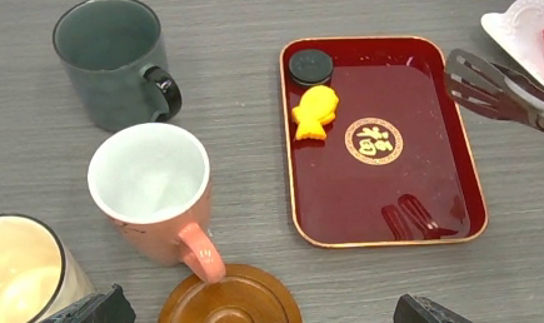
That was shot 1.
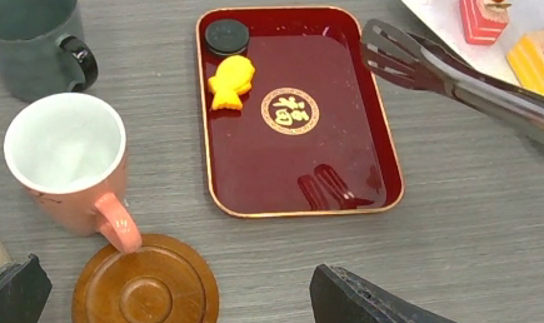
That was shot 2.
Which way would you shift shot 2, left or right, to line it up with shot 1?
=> Right
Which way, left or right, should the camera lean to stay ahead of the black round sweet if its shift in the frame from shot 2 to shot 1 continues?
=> Right
